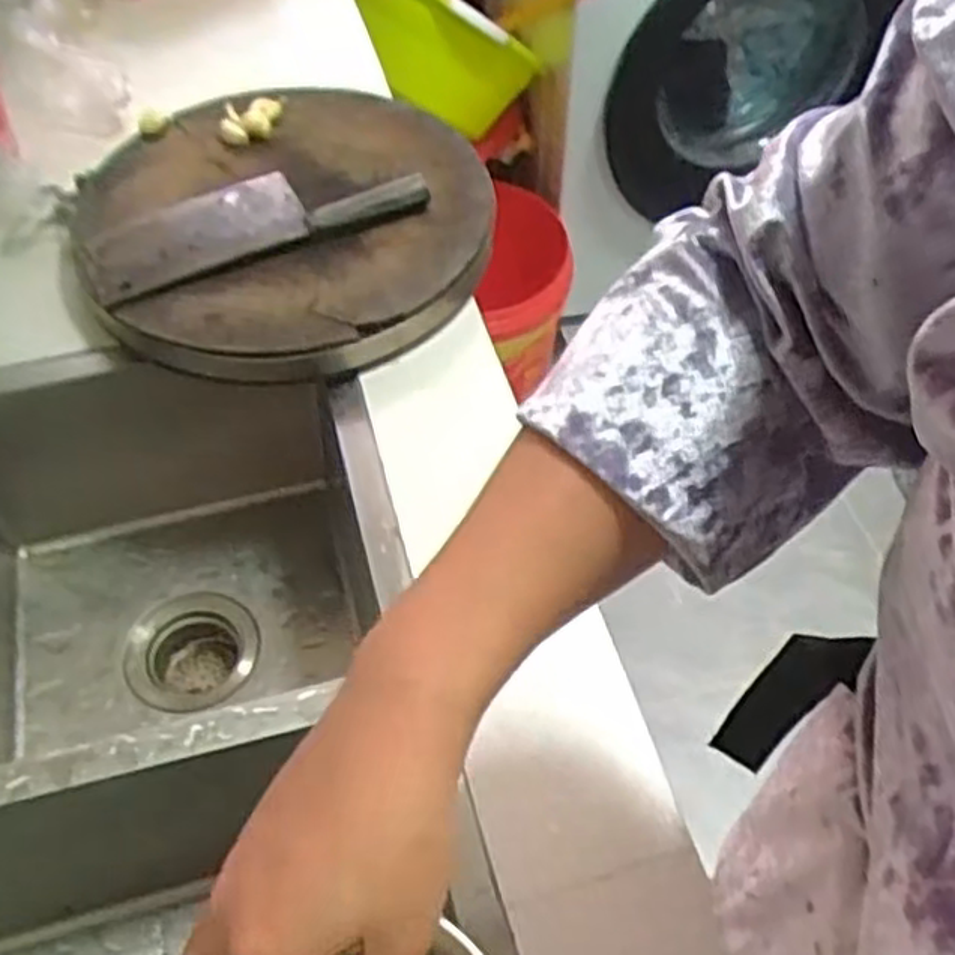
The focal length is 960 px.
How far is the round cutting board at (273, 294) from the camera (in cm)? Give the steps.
Opposite edges: (68, 224), (494, 224)
Real size ≈ 35.3 cm
Size in pixels = 494 − 68 = 426 px
Distance = focal length × real size / size in pixels = 960 × 35.3 / 426 = 79.5 cm
